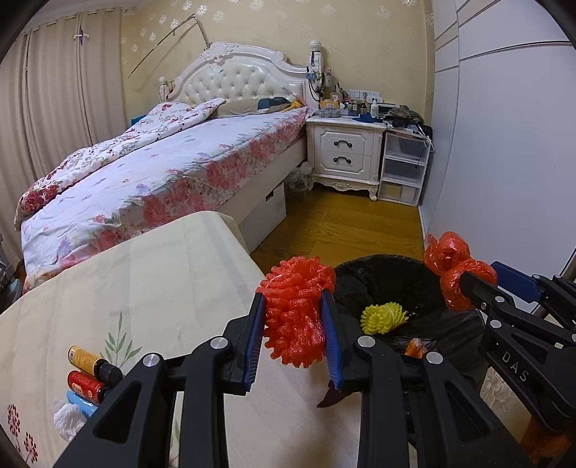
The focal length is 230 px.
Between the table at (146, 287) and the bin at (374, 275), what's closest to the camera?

table

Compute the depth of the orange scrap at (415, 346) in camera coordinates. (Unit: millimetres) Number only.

235

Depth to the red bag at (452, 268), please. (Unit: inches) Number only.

5.9

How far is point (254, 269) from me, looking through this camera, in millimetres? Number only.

235

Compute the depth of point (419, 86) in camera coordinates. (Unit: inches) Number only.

50.6

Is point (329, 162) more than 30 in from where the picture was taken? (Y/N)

Y

